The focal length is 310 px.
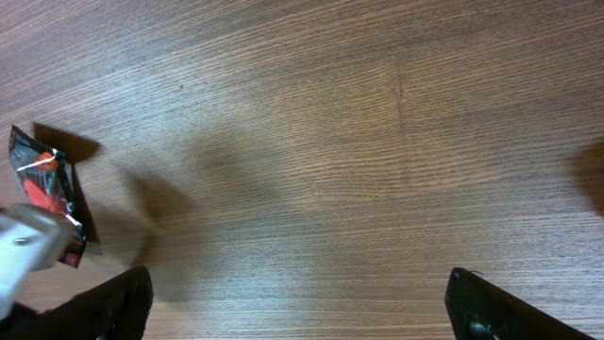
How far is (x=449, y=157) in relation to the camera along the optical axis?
0.723 feet

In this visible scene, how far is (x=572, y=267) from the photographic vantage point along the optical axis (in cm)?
22.1

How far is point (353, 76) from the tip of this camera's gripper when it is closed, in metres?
0.167

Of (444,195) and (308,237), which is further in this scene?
(308,237)

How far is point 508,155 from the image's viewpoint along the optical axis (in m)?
0.211

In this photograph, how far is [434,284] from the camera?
25.0 centimetres

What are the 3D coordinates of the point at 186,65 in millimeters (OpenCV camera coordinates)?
(-92, -85, 249)

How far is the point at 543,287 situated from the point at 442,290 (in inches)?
2.81

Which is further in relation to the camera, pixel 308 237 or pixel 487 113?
pixel 308 237

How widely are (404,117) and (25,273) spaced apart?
0.300 m

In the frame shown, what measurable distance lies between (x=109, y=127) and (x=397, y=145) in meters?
0.256

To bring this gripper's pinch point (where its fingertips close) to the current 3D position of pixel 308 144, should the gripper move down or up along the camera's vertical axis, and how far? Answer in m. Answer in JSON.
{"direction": "up", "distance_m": 0.054}

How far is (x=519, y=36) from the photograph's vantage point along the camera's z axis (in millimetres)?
192

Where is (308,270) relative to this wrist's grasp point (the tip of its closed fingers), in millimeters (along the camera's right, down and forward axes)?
(8, 56, 179)

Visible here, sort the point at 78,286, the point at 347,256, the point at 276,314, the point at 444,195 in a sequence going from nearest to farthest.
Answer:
the point at 444,195 → the point at 347,256 → the point at 276,314 → the point at 78,286

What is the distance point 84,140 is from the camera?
0.293m

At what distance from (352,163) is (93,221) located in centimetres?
27.6

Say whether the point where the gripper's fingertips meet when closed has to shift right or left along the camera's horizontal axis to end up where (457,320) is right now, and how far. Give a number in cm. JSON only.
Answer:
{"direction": "right", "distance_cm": 4.7}

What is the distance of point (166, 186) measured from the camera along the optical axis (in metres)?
0.285

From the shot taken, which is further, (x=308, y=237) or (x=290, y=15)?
(x=308, y=237)

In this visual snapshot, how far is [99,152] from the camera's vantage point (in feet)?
0.961

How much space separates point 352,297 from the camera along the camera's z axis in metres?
0.270

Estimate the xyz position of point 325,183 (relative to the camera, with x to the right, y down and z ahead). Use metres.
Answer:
(0.021, 0.012, 0.248)

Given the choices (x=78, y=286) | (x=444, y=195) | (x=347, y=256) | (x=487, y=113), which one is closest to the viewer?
(x=487, y=113)

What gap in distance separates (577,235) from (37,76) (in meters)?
0.470

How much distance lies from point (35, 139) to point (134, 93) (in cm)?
13.5

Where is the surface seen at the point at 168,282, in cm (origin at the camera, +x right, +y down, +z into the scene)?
(-13.6, 11.8, 31.7)
